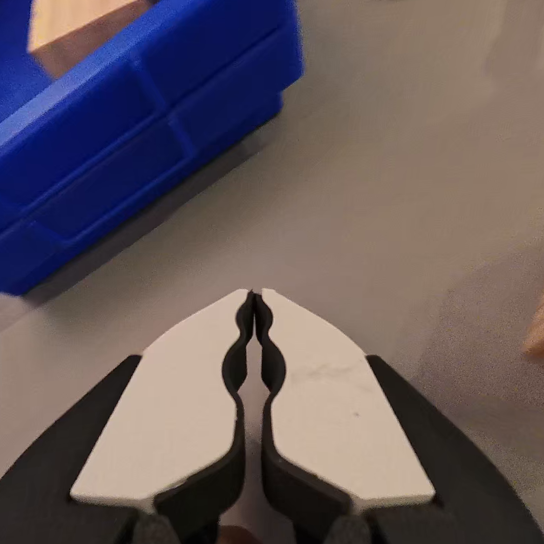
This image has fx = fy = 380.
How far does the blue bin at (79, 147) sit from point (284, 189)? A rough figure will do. 9 cm
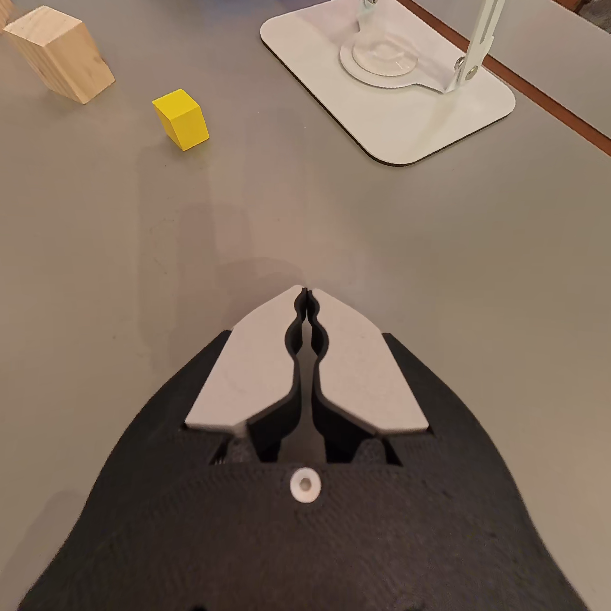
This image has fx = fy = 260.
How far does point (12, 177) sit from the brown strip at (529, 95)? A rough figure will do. 45 cm
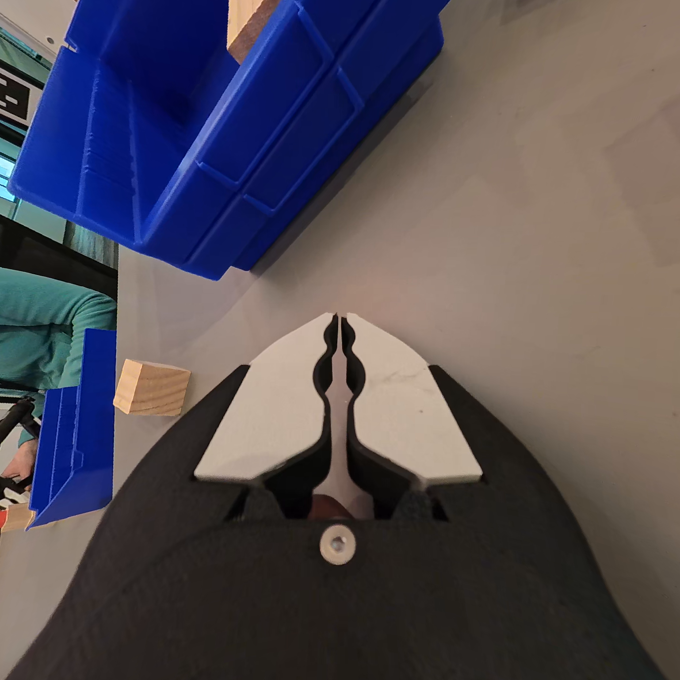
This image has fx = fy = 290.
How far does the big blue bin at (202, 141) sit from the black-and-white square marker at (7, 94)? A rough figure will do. 107 cm
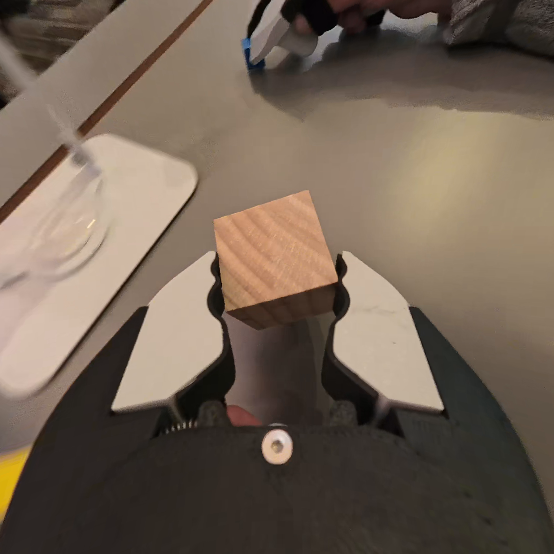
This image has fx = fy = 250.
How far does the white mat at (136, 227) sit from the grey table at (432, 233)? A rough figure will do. 24 cm
